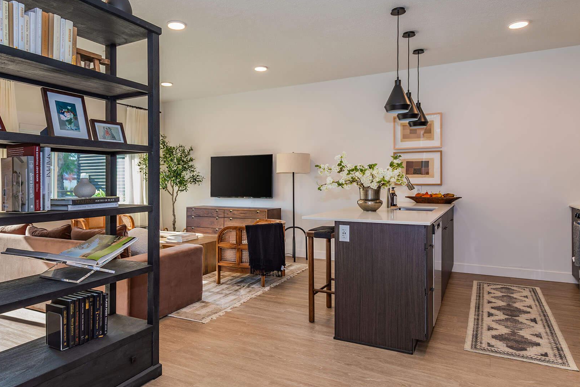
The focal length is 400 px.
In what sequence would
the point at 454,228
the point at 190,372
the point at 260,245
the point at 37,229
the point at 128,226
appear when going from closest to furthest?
1. the point at 190,372
2. the point at 37,229
3. the point at 260,245
4. the point at 454,228
5. the point at 128,226

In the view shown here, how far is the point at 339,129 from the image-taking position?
593 cm

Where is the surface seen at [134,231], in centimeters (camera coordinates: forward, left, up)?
(370, 146, -35)

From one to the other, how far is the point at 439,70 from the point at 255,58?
2.38m

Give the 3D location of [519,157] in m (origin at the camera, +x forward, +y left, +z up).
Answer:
(4.93, -2.70, 0.43)

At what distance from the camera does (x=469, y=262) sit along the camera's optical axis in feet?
17.1

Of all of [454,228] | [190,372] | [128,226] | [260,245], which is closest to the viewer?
[190,372]

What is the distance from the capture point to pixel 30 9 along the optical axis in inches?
75.6

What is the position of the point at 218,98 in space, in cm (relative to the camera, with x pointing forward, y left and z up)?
(685, 125, 163)

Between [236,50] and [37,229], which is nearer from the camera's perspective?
[37,229]

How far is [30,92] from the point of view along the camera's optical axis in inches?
209

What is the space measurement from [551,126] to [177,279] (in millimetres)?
4460

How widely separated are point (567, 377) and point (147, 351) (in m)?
2.51

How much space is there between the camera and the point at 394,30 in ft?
13.1

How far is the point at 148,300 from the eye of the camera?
234cm

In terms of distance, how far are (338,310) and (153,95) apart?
1.99 meters

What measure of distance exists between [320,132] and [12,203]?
4673 mm

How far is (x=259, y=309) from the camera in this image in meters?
3.70

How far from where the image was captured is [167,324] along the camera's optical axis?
328 cm

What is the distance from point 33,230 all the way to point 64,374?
86.7 inches

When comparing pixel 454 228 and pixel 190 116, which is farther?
pixel 190 116

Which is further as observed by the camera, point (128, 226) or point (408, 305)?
point (128, 226)

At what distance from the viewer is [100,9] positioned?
6.53 feet
